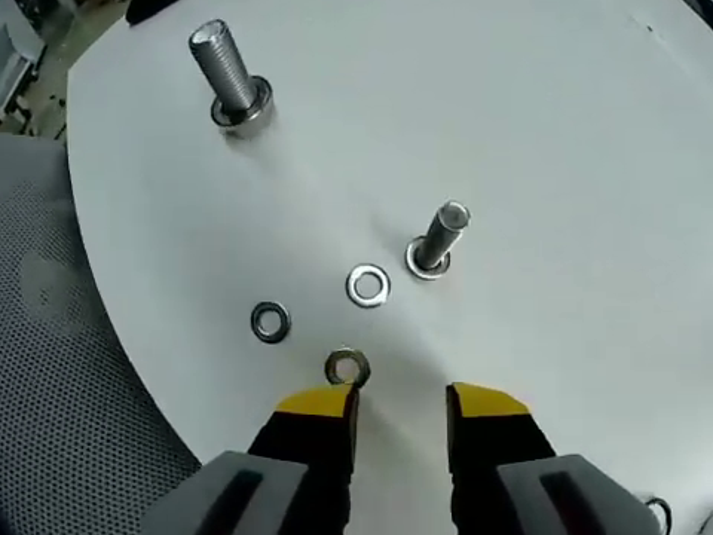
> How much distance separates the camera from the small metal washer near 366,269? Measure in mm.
138
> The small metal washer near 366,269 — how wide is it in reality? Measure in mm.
19
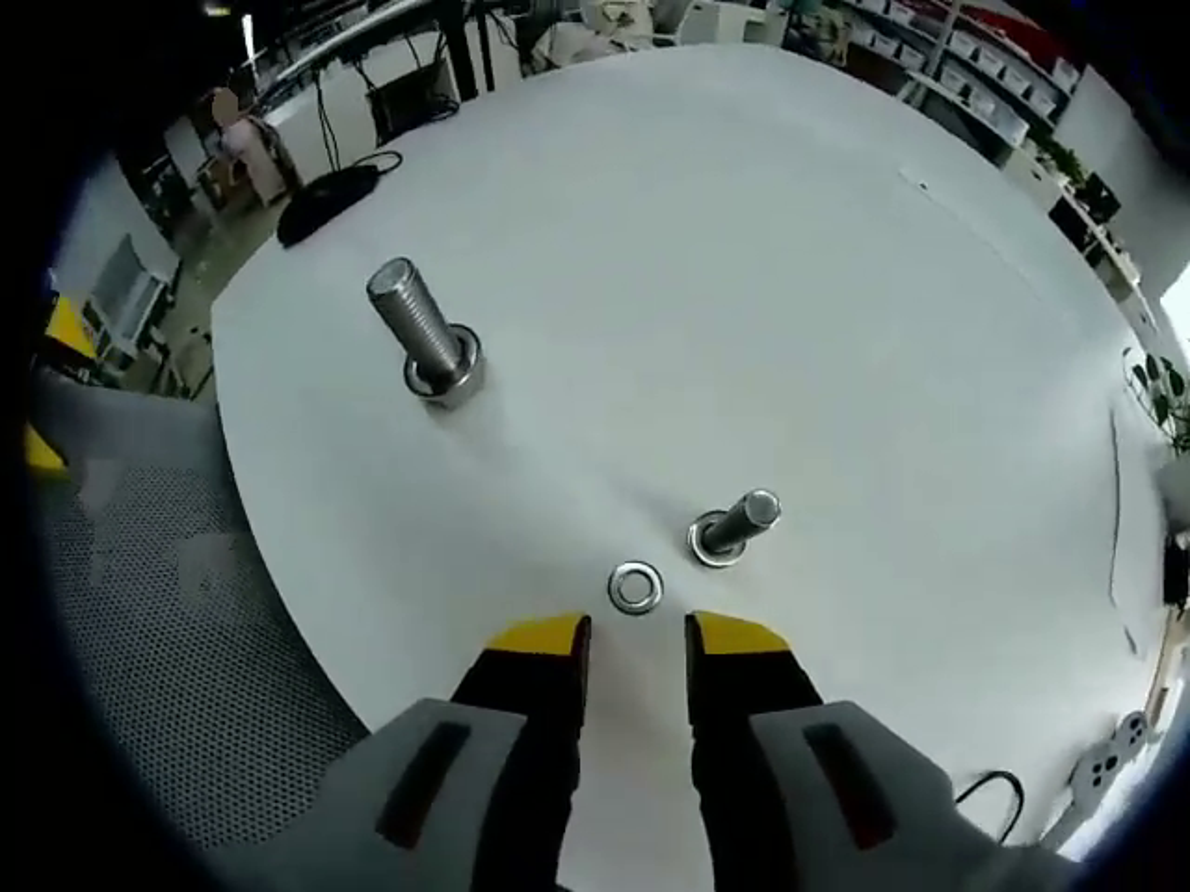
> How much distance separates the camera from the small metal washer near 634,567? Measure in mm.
136
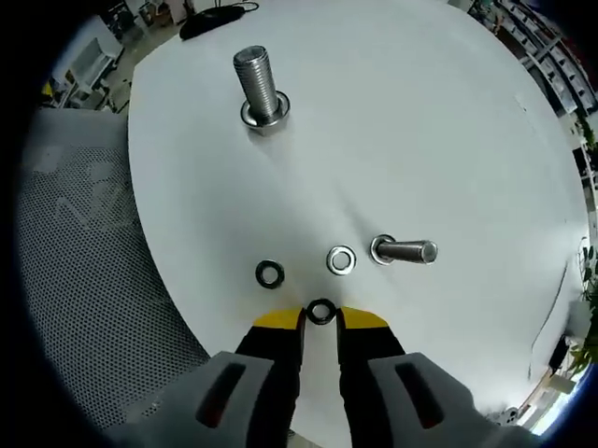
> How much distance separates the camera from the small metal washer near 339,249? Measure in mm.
126
